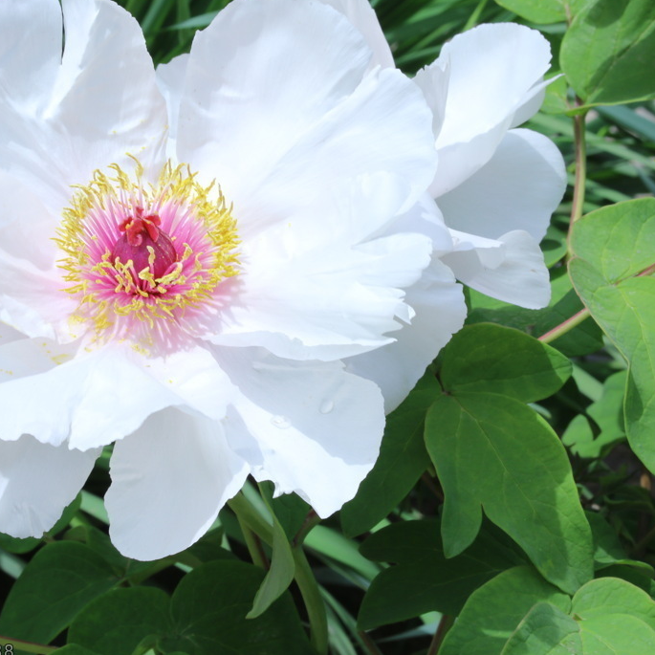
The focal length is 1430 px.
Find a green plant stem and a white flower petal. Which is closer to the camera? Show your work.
Green plant stem: pixel (578, 171), depth ~ 45.8 cm
White flower petal: pixel (295, 110), depth ~ 39.2 cm
Comparison: 39.2 < 45.8
Closer: white flower petal
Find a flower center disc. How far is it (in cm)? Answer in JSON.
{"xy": [146, 249], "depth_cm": 41.2}
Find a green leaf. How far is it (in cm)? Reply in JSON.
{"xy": [651, 361], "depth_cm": 38.5}
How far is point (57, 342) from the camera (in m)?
0.384
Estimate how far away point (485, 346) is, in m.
0.401
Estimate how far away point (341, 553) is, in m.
0.541
